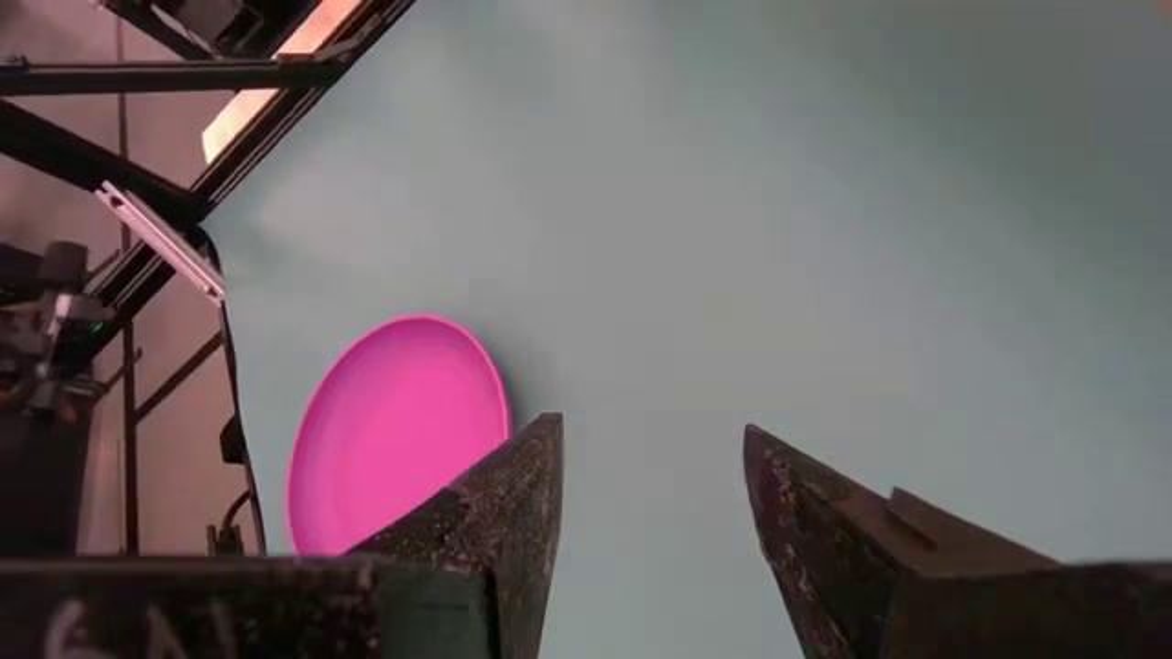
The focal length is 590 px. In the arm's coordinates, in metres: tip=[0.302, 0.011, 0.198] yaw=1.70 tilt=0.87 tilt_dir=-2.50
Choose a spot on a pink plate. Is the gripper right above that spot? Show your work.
Pink plate: at (405, 420)
Where the gripper would land: (836, 509)
Offset right in the picture ≈ -0.277 m
Offset up in the picture ≈ 0.070 m
Picture right, in the arm's axes = (cos(yaw), sin(yaw)) = (cos(1.70), sin(1.70)) = (-0.129, 0.992)
Picture up, in the arm's axes = (-sin(yaw), cos(yaw)) = (-0.992, -0.129)
Move = offset right · picture right + offset up · picture up = -0.277 · (-0.129, 0.992) + 0.070 · (-0.992, -0.129) = (-0.034, -0.284) m
New position = tip + move = (0.302, 0.011) + (-0.034, -0.284) = (0.268, -0.273) m
Distance to move = √((-0.034)² + (-0.284)²) = 0.286 m
Lined up (within 0.02 m)? 0.286 ≥ 0.02, so no
